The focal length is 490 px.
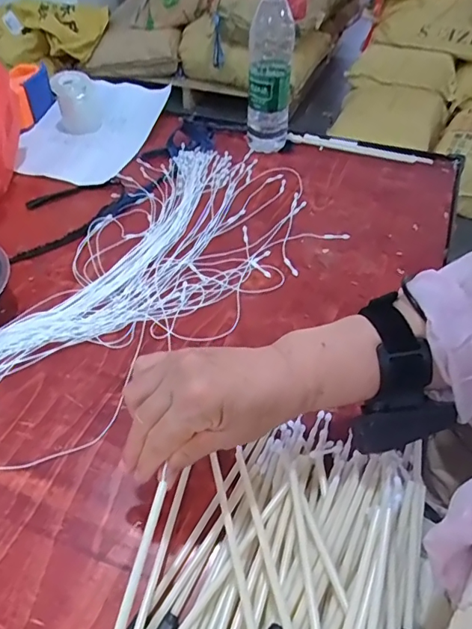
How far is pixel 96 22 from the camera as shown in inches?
98.00

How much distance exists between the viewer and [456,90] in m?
2.188

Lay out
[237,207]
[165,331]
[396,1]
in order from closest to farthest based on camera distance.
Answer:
[165,331] < [237,207] < [396,1]

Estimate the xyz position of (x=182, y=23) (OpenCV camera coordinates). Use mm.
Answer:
(-264, -1395, 2464)

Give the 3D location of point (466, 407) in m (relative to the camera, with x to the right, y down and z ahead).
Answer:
(0.161, 0.066, 0.351)

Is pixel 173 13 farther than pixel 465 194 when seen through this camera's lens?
Yes

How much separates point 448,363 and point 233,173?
49.5 centimetres

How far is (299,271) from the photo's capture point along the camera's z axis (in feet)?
1.904

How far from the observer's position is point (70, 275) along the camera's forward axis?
573mm

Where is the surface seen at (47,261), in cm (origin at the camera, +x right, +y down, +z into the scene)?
(-22.9, -6.4, 59.1)

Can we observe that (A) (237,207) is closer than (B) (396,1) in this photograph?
Yes

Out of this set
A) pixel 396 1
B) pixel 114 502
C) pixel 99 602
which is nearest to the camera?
pixel 99 602

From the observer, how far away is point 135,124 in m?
0.820

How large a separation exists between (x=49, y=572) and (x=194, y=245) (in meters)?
0.403

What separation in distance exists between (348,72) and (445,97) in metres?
0.474

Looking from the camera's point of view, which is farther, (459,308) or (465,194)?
(465,194)

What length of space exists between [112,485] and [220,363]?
15.5cm

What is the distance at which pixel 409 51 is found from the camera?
7.929 ft

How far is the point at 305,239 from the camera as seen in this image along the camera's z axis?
0.624 m

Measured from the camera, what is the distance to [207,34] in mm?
2288

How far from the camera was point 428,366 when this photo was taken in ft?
1.125

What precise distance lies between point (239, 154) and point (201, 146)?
6.1cm

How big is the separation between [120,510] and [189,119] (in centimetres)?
67.8
